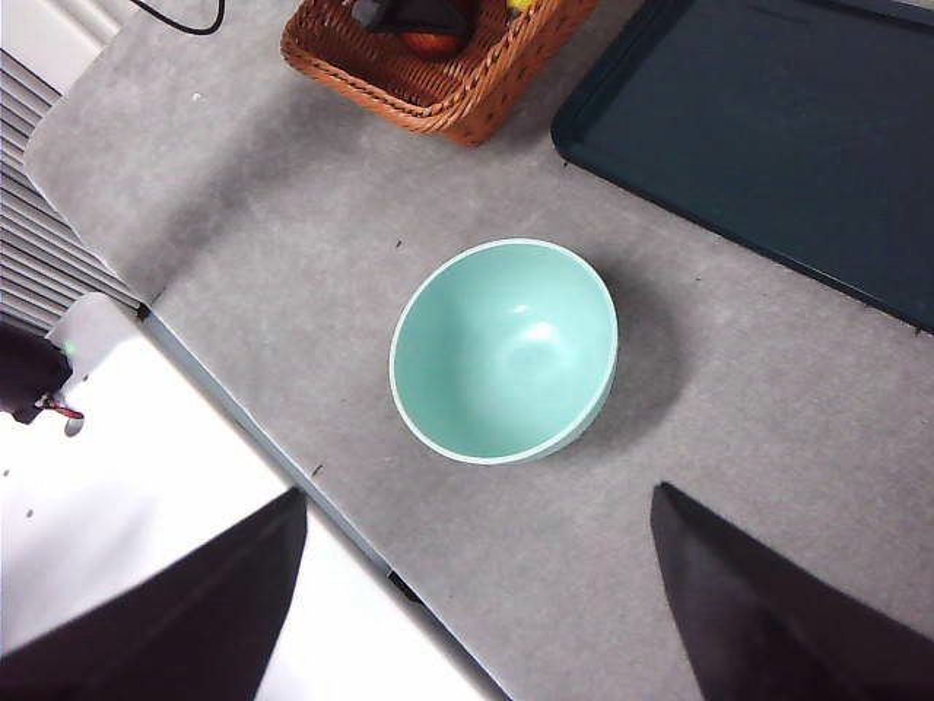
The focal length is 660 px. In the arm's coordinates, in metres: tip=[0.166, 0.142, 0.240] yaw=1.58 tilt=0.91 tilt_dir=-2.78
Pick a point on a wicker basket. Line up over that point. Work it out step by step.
Wicker basket: at (461, 98)
Where the gripper would land: (669, 612)
Error right in the picture: about -0.076 m
Error up in the picture: about 0.279 m
Picture right, in the arm's axes = (cos(yaw), sin(yaw)) = (cos(1.58), sin(1.58)) = (-0.009, 1.000)
Picture up, in the arm's axes = (-sin(yaw), cos(yaw)) = (-1.000, -0.009)
Move = error right * picture right + error up * picture up = -0.076 * (-0.009, 1.000) + 0.279 * (-1.000, -0.009) = (-0.278, -0.079) m
Goal = tip + move = (0.166, 0.142) + (-0.278, -0.079) = (-0.112, 0.063) m
Length of the move = sqrt((-0.278)^2 + (-0.079)^2) = 0.289 m
Lined up to begin with (within 0.02 m)? 0.289 >= 0.02, so no
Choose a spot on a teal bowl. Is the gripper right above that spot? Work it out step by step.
Teal bowl: at (504, 342)
Where the gripper would land: (669, 612)
Error right in the picture: about -0.073 m
Error up in the picture: about 0.143 m
Picture right, in the arm's axes = (cos(yaw), sin(yaw)) = (cos(1.58), sin(1.58)) = (-0.009, 1.000)
Picture up, in the arm's axes = (-sin(yaw), cos(yaw)) = (-1.000, -0.009)
Move = error right * picture right + error up * picture up = -0.073 * (-0.009, 1.000) + 0.143 * (-1.000, -0.009) = (-0.142, -0.074) m
Goal = tip + move = (0.166, 0.142) + (-0.142, -0.074) = (0.024, 0.068) m
Length of the move = sqrt((-0.142)^2 + (-0.074)^2) = 0.160 m
Lined up (within 0.02 m)? 0.160 >= 0.02, so no
